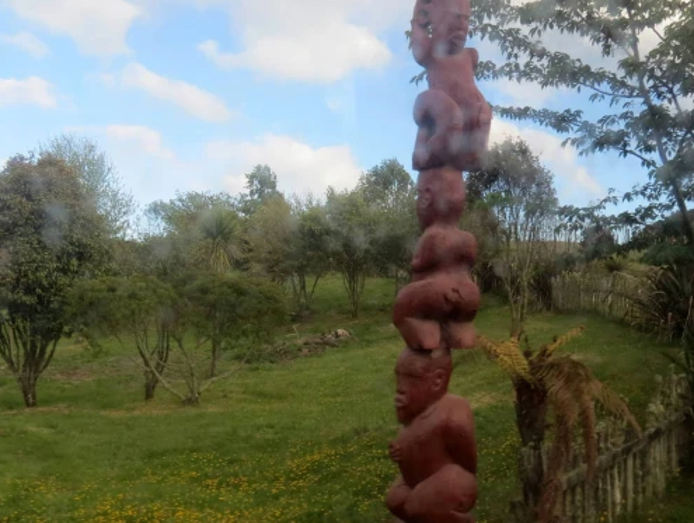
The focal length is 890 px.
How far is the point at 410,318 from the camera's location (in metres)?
4.05

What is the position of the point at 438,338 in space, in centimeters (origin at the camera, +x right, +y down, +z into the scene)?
(41, 35, 402)

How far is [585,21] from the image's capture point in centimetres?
673

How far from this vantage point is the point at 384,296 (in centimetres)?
1351

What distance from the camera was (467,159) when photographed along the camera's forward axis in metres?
4.13

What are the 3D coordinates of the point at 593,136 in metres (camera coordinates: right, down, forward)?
(1.80, -0.91, 6.51)

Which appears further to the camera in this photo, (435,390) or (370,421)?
(370,421)

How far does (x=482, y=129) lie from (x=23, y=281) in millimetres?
9482

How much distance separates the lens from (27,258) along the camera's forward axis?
12.2 m

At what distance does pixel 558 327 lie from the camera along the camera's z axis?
417 inches

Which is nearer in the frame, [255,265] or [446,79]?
[446,79]

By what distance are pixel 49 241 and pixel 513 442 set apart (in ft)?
25.3

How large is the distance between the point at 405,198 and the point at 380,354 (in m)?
3.05

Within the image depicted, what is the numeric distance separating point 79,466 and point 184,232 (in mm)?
6856

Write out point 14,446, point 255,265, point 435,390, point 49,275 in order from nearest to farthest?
point 435,390, point 14,446, point 49,275, point 255,265

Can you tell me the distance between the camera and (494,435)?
7.69 meters

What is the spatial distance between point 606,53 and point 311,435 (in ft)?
15.3

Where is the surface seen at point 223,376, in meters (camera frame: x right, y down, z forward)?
(-1.74, 1.63, 12.71)

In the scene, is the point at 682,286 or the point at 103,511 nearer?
the point at 103,511

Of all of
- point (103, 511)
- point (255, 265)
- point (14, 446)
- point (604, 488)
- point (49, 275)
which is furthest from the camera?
point (255, 265)

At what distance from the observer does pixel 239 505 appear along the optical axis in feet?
21.2

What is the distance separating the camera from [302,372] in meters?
13.3

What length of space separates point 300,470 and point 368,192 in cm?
429
